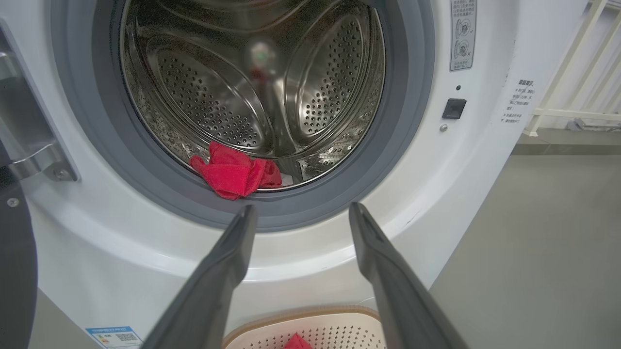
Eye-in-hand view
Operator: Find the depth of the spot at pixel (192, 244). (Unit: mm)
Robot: 295 mm
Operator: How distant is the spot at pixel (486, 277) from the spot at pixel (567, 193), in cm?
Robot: 83.3 cm
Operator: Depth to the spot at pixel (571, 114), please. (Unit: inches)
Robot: 49.0 in
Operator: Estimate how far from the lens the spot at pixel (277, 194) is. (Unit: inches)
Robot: 13.0 in
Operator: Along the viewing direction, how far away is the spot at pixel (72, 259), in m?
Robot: 0.252 m
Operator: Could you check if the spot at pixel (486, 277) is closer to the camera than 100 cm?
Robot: Yes
